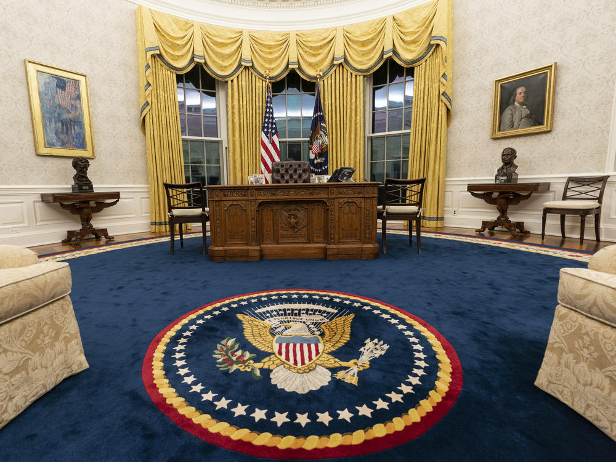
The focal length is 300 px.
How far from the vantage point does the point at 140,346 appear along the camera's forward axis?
1.55 m

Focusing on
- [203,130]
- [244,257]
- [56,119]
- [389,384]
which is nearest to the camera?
[389,384]

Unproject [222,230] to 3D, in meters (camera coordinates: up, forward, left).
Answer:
(0.00, 3.34, 0.95)

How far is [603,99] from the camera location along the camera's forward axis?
3887 millimetres

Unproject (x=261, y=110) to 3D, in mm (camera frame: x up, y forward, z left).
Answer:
(2328, 5824, 899)

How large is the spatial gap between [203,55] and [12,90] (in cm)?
276

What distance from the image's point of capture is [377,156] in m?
6.11

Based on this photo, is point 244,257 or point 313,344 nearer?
point 313,344

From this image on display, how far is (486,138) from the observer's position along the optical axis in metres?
5.00

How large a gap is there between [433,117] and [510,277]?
11.9ft

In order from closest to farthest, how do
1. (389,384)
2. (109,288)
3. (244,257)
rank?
(389,384) < (109,288) < (244,257)

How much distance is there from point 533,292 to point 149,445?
2.52 m

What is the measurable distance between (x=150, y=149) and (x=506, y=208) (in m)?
5.85

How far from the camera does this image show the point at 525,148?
4594 millimetres

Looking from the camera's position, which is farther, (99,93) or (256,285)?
(99,93)

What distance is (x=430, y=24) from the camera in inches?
199

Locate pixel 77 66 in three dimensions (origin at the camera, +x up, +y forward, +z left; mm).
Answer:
(2473, 4539, 3466)

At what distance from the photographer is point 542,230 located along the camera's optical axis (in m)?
3.95

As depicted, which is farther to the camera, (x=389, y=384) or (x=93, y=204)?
(x=93, y=204)

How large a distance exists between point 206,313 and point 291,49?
5427mm

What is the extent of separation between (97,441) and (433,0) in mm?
6634

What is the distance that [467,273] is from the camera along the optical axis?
2729 millimetres

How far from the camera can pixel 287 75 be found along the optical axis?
615 cm
